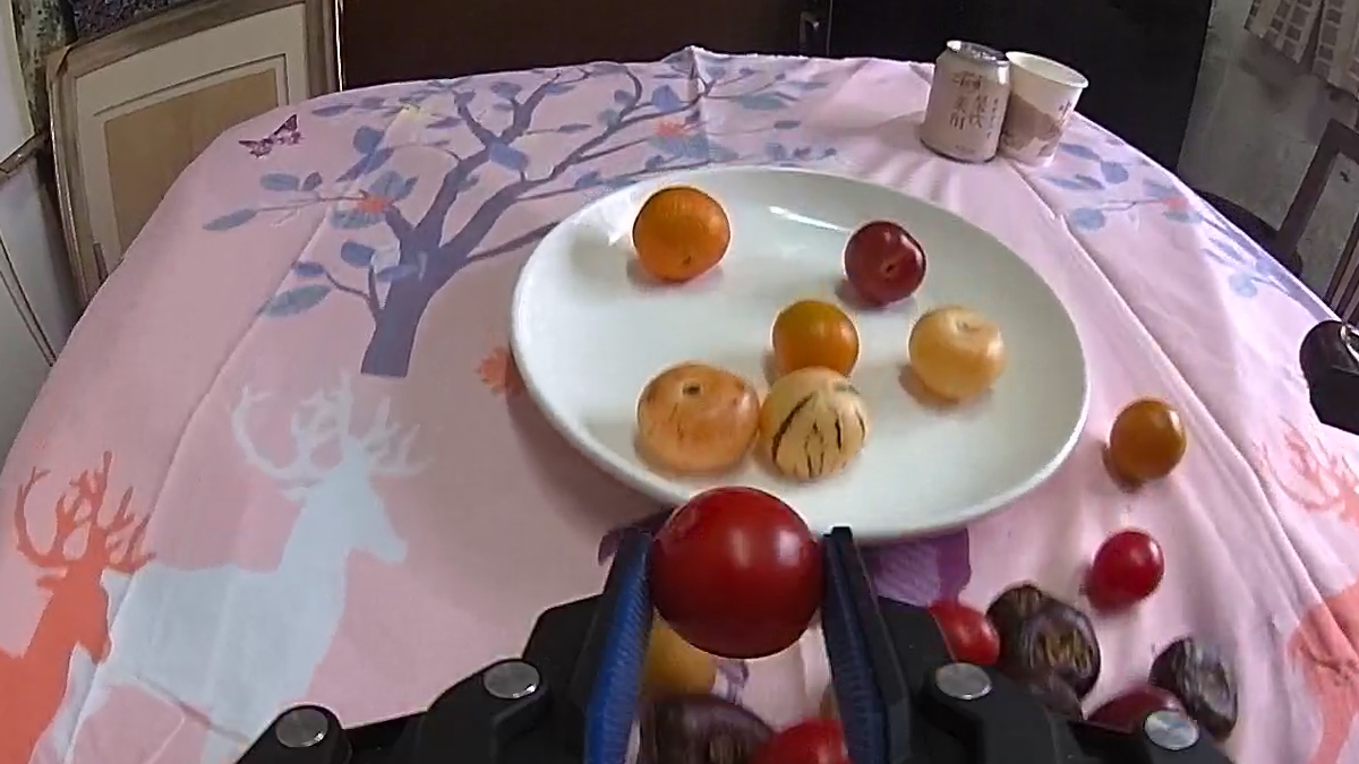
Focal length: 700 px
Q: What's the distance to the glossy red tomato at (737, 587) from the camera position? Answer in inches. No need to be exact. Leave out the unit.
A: 4
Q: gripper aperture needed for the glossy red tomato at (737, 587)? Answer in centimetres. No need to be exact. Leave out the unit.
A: 3
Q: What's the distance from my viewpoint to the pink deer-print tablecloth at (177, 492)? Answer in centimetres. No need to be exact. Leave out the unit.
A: 22
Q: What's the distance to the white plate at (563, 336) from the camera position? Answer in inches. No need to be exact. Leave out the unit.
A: 11
